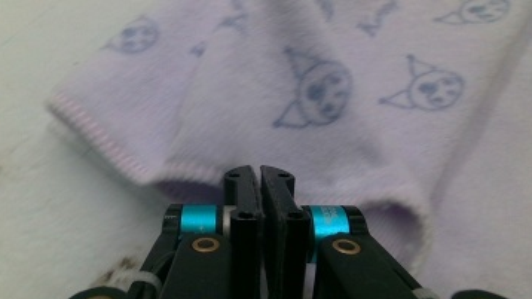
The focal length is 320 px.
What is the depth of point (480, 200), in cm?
12.3
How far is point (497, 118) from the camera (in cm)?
13.7
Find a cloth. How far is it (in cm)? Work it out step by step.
Location: (327, 89)
Edges: (122, 31), (479, 138)
Span in the image = √((479 - 122)² + (138 - 31)²) = 373 px
Actual span ≈ 15.7 cm
Depth = focal length × actual span / span in the image = 320 × 15.7 / 373 = 13.5 cm
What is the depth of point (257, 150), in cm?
12.0
